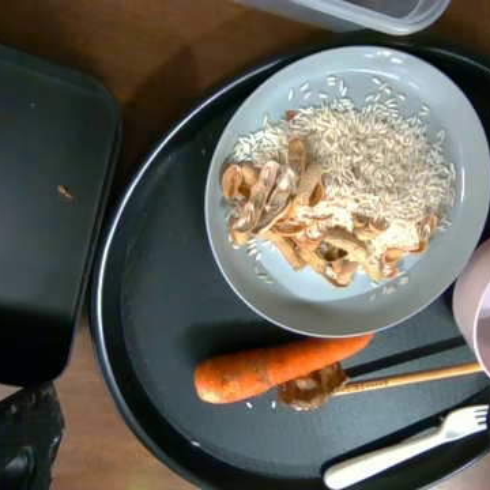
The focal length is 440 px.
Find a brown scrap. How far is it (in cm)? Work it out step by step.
Position in the image: (312, 389)
Edge pixels: (284, 402), (348, 376)
Apparent span = sqrt((348 - 284)**2 + (402 - 376)**2) = 69 px
Physical span ~ 5.0 cm
Distance = focal length * physical span / apparent span = 440 * 5.0 / 69 = 31.9 cm
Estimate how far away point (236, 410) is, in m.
0.339
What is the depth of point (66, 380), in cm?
31.3
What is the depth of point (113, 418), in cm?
32.8
